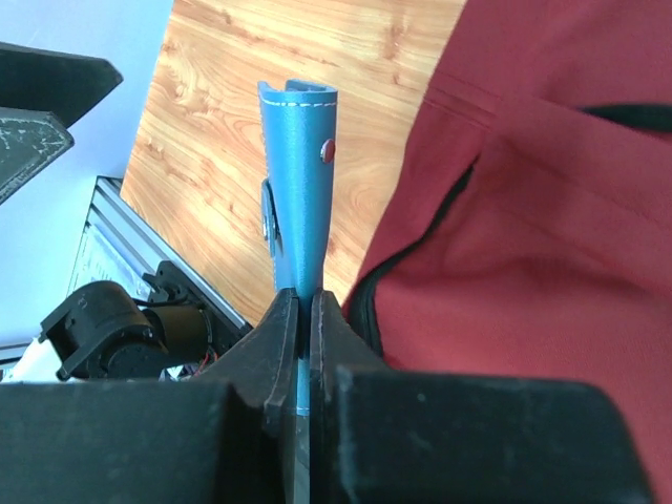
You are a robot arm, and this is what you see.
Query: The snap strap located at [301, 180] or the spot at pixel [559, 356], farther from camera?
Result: It's the spot at pixel [559, 356].
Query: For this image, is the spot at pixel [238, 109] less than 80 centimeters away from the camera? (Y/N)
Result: Y
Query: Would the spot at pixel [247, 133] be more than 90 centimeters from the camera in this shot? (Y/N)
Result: N
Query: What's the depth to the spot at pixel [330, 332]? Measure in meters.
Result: Approximately 0.105 meters.
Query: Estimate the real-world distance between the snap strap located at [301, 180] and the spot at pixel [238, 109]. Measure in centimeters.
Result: I'd say 36.4 centimeters.
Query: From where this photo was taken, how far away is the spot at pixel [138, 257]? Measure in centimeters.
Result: Around 55.9 centimeters.
